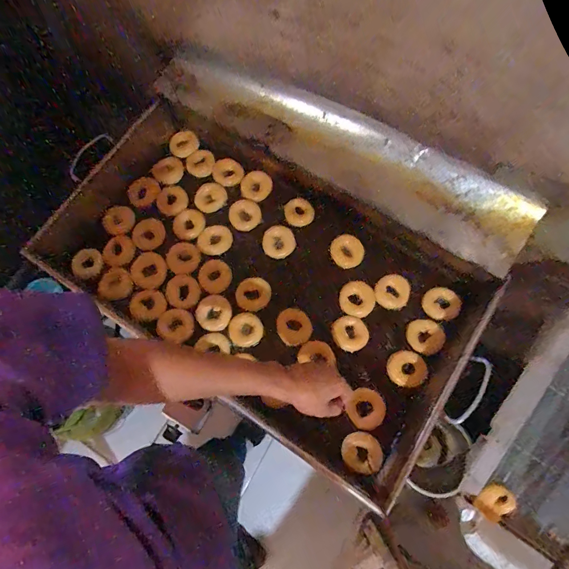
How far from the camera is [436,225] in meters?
0.71

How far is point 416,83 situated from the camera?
0.63 m

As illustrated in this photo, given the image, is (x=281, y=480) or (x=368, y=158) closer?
(x=368, y=158)

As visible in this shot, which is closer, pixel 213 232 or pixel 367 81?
pixel 367 81

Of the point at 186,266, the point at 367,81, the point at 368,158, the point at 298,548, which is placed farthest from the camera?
the point at 298,548

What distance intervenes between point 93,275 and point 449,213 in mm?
780

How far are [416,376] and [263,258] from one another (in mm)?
410

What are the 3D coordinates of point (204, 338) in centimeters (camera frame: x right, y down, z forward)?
(-17.1, 11.5, 76.0)

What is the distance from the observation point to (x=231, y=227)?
83.9cm

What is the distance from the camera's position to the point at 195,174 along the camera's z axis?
2.910ft

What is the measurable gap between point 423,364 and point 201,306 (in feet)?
1.59

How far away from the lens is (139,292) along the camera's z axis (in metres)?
0.82

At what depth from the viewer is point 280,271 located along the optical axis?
81.8 cm

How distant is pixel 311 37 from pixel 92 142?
0.49 m

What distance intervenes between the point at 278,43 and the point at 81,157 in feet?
1.59

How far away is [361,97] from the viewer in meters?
0.68

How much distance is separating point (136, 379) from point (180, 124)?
625 millimetres

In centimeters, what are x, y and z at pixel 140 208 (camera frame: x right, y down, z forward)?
(-35.0, -18.5, 86.3)

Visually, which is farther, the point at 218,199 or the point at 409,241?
the point at 218,199

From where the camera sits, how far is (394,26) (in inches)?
22.72

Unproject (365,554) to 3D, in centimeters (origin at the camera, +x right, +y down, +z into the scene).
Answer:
(26.7, 88.5, 117.0)

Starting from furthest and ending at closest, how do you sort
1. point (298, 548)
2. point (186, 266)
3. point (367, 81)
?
point (298, 548) > point (186, 266) > point (367, 81)

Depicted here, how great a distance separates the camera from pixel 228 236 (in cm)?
83.6
